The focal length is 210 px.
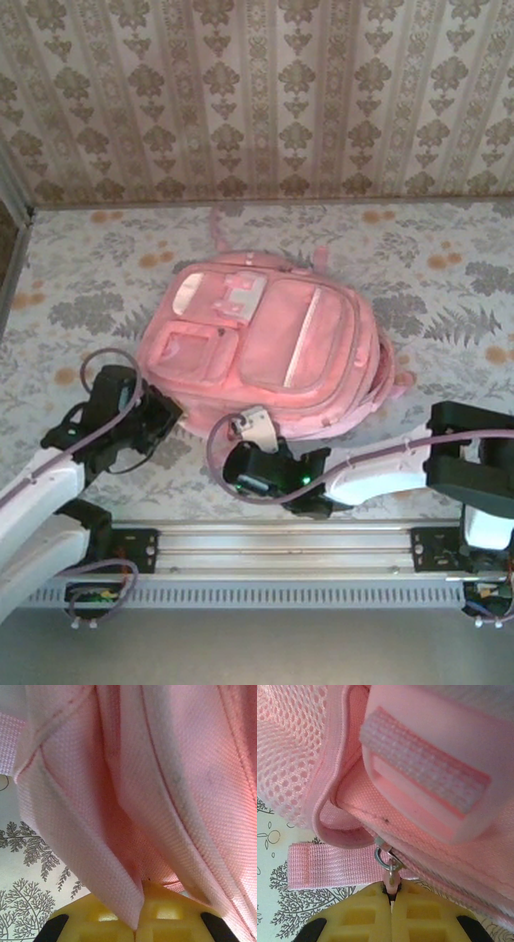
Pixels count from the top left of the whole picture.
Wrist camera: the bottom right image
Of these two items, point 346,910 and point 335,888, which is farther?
point 335,888

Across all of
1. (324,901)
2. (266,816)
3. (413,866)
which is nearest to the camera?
(413,866)

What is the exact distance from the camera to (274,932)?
0.383 ft

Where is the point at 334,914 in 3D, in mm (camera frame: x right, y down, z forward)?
(-16, 31, 65)

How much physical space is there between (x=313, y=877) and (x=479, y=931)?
3.66 inches

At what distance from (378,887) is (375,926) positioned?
0.026 m

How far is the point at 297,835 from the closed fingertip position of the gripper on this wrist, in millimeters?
74

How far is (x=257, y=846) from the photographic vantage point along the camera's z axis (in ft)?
0.446

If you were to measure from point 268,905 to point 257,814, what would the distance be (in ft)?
0.200

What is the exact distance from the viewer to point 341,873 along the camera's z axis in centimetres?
11.8

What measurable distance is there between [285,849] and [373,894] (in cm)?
7.9

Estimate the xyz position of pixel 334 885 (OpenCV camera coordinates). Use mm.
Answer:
(-28, 40, 117)

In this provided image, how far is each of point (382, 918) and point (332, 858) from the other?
6.6cm

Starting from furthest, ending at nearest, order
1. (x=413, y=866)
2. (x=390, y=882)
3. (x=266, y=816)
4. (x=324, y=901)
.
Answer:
(x=266, y=816) > (x=324, y=901) > (x=390, y=882) > (x=413, y=866)

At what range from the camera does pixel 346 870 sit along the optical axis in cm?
11.8

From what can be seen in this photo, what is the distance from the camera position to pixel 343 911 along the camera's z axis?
0.068m

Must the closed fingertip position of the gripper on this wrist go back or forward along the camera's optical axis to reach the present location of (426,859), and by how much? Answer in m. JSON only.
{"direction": "back", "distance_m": 0.036}

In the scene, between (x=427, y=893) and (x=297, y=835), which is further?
(x=297, y=835)

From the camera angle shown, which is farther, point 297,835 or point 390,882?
point 297,835

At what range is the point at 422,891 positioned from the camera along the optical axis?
0.079 m

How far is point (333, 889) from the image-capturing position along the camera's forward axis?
0.117 metres

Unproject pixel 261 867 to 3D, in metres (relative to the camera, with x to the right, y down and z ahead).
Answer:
(-0.078, 0.034, 0.131)

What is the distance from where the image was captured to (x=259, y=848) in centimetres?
13.5

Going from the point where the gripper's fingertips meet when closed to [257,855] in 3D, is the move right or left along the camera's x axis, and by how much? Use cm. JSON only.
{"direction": "left", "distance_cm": 8.4}

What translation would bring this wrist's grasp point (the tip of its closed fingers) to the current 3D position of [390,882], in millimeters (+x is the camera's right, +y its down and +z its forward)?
(0, -9, -11)

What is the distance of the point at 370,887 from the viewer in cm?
8.5
